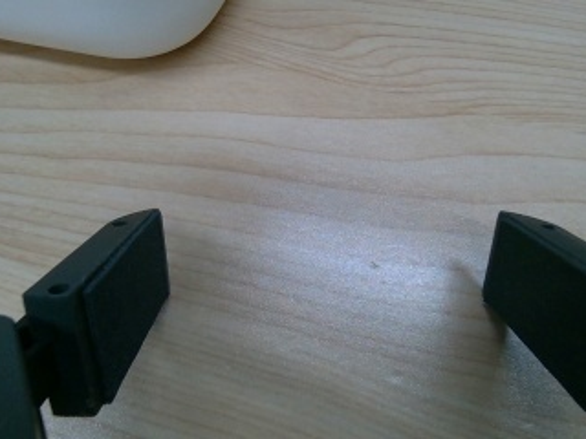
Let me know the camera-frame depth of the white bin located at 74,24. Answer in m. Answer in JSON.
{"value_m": 0.112}
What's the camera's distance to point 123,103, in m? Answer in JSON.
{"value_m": 0.130}
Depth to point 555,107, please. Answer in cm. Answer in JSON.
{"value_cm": 13.0}
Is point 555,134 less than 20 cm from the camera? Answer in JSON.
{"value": true}
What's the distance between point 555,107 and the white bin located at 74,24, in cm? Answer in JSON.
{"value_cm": 15.1}
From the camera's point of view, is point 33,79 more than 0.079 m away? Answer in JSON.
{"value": true}
